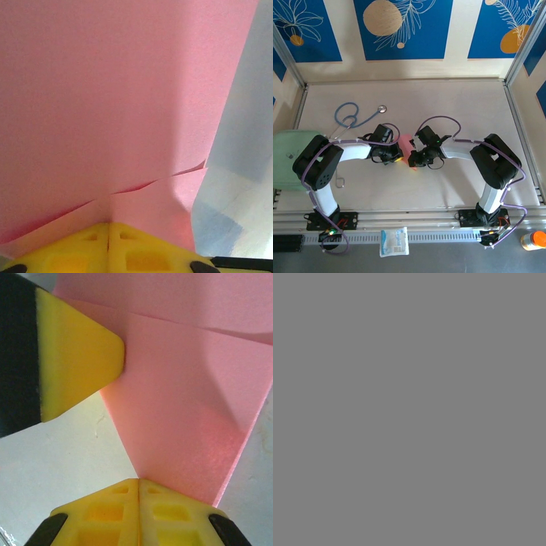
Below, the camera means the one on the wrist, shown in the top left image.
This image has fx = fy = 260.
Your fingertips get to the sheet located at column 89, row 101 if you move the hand 5 millimeters to the left, 52 millimeters up and 4 millimeters back.
